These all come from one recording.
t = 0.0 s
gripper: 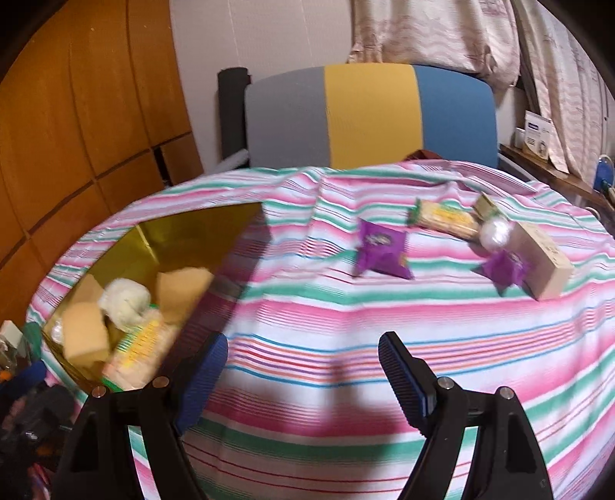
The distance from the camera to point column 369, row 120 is 76 centimeters.
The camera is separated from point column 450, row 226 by 26 centimeters.
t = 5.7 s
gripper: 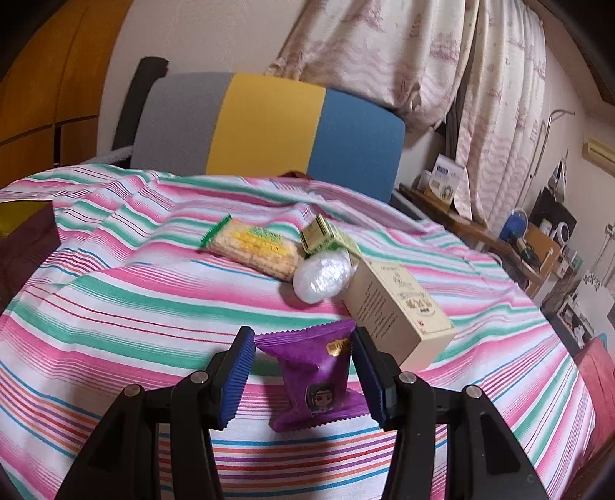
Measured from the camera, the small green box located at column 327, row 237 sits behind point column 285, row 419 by 12 centimeters.
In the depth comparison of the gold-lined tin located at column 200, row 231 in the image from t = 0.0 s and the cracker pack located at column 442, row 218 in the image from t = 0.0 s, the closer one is the cracker pack.
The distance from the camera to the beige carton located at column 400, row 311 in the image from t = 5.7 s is 16 centimeters.
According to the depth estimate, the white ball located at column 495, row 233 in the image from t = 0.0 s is 21 centimeters from the camera.
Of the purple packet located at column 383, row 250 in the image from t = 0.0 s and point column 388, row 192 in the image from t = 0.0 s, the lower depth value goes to the purple packet located at column 383, row 250 in the image from t = 0.0 s.
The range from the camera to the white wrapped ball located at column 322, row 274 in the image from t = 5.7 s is 20 centimeters.
